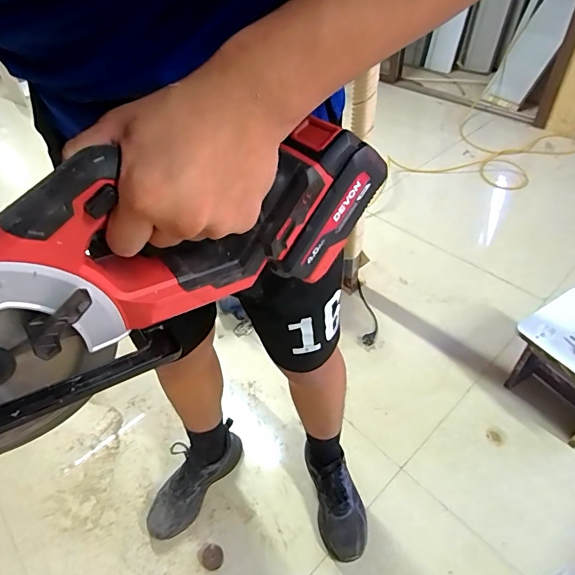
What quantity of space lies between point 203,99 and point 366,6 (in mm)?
107

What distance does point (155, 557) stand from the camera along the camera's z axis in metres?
0.98

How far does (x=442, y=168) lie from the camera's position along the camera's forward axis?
2.31m

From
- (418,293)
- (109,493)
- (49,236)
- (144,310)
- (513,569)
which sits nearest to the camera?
(49,236)

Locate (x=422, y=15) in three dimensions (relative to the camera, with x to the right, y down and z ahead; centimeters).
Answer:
(7.9, -15.9, 24.8)

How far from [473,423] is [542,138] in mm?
1717

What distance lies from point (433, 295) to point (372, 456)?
24.60 inches

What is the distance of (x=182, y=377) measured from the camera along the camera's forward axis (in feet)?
2.77

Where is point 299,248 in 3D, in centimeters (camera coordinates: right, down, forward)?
(0.9, -2.9, 31.9)

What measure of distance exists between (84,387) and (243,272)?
12.9 centimetres

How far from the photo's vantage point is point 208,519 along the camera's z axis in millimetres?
1038

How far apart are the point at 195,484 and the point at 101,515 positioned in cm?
26.8

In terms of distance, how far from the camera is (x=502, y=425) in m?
1.17

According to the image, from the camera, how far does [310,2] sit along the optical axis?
22.7 centimetres

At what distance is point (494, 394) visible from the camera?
4.039ft

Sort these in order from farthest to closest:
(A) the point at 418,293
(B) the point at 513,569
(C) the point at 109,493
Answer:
(A) the point at 418,293 → (C) the point at 109,493 → (B) the point at 513,569

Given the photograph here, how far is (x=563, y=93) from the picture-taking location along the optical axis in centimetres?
213.1

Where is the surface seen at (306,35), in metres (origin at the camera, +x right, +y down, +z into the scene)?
(0.010, -0.137, 0.228)

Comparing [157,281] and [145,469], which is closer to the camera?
[157,281]

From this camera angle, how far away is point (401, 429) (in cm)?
118.0

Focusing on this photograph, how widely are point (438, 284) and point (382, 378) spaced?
1.514 feet

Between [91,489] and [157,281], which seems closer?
[157,281]

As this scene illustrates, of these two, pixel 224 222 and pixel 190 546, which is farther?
pixel 190 546
